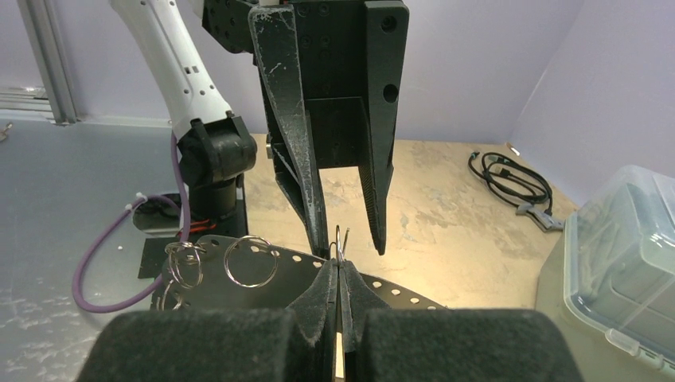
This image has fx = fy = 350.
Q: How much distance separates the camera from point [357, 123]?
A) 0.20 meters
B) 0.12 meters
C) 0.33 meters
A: A
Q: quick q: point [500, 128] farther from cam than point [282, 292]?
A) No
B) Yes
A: B
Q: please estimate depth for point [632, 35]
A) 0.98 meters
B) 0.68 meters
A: B
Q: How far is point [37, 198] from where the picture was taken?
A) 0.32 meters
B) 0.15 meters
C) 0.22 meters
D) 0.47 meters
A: D
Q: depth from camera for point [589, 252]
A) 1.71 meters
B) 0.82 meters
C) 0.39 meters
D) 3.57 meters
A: C
